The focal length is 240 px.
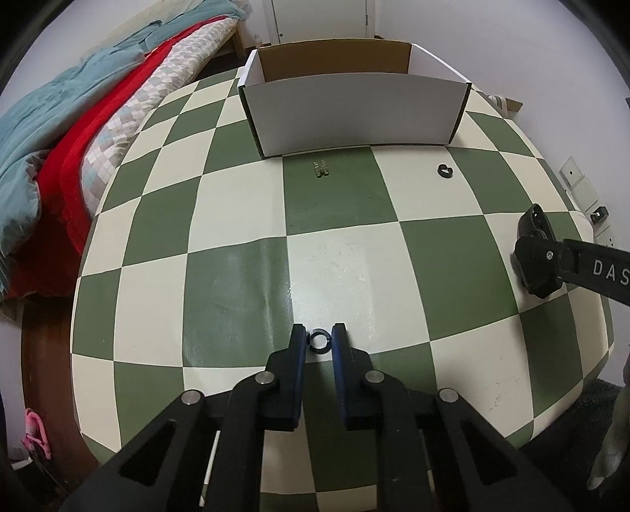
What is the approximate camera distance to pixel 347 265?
0.465 ft

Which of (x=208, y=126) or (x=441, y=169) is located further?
(x=208, y=126)

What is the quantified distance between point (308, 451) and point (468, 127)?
0.318 m

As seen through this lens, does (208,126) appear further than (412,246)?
Yes

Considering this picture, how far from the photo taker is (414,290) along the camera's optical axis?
0.434ft

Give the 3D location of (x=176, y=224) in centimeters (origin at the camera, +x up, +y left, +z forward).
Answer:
(3.4, 11.0, 16.5)

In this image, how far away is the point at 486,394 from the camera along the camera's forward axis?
0.103m

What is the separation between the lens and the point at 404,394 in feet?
0.218

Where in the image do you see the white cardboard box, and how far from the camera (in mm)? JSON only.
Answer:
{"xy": [354, 108], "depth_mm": 148}

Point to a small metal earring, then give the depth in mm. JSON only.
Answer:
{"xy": [320, 168], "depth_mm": 173}

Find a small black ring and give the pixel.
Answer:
(318, 339)

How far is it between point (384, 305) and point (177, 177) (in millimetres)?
207

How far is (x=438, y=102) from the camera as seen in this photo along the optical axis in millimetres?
139

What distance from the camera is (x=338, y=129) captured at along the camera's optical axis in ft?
0.542

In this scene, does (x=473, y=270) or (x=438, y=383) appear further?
(x=473, y=270)

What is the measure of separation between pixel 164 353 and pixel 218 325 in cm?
4.6

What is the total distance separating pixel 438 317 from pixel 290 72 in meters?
0.269

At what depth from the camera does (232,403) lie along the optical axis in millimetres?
61

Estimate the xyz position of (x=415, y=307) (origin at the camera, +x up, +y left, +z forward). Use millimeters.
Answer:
(-23, -56, 129)

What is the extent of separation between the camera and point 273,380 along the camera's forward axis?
0.076 m
